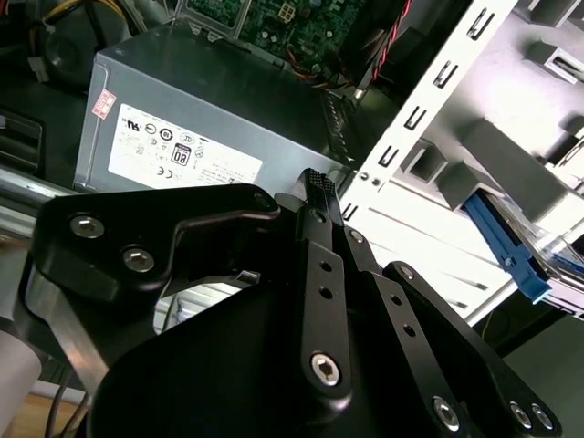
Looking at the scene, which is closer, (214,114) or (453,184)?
(214,114)

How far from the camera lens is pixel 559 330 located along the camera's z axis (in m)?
1.676

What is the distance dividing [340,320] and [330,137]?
0.164 meters

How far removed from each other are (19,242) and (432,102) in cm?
48.7

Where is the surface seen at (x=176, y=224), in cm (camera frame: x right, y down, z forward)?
(-2.7, 0.2, 8.6)

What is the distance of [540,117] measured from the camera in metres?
0.338

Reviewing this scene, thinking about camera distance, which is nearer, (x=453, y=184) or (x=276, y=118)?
(x=276, y=118)

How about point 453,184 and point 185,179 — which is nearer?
point 185,179

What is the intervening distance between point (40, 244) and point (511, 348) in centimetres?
225.3

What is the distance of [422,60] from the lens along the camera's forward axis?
0.540 ft

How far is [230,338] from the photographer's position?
0.071 metres

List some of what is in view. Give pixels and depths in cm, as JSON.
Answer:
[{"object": "evenly lit grey box", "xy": [211, 119], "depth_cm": 18.5}]

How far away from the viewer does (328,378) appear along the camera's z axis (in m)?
0.062

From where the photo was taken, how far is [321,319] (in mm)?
74

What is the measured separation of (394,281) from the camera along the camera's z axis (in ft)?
0.378

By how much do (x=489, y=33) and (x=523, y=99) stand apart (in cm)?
22.8

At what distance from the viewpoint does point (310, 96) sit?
27.8cm

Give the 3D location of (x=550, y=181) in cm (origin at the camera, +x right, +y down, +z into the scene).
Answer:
(17.5, -2.4, 24.1)
